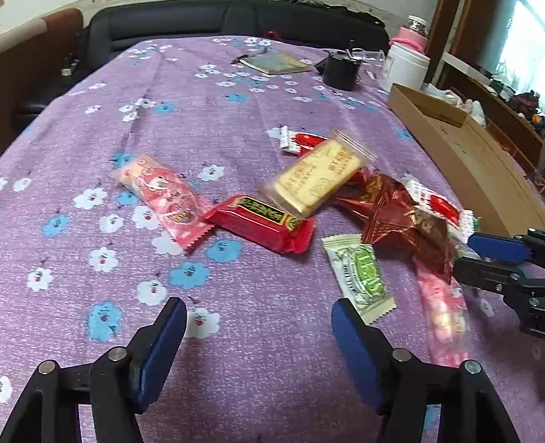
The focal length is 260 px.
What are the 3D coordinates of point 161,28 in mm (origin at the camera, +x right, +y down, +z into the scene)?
(-564, -1032, 1020)

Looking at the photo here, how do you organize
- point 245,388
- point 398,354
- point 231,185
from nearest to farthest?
point 398,354
point 245,388
point 231,185

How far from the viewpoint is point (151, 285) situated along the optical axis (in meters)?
0.132

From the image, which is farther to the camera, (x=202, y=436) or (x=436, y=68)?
(x=436, y=68)

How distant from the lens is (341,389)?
0.112m

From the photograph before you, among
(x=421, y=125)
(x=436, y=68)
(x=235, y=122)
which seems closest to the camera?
(x=235, y=122)

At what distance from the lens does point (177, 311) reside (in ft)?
0.329

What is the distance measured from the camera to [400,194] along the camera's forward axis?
6.67 inches

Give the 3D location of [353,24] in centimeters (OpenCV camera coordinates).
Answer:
(48.4, -114.7, 115.6)

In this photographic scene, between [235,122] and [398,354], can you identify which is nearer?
[398,354]

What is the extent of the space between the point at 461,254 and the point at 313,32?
146.7 cm

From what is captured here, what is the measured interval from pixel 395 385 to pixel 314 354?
66 mm

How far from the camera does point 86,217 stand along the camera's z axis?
0.151m

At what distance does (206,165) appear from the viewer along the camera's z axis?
205 mm

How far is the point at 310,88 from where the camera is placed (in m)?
0.361

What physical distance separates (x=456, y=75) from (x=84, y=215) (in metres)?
1.630

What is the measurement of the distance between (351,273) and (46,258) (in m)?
0.193

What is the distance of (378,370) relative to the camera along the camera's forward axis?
68 millimetres

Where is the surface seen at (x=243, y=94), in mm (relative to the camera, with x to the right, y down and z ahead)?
(-35, -159, 301)

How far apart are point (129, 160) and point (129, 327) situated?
144 mm

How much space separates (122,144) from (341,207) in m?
0.201

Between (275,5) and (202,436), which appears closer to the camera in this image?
(202,436)

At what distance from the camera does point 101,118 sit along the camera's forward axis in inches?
9.04
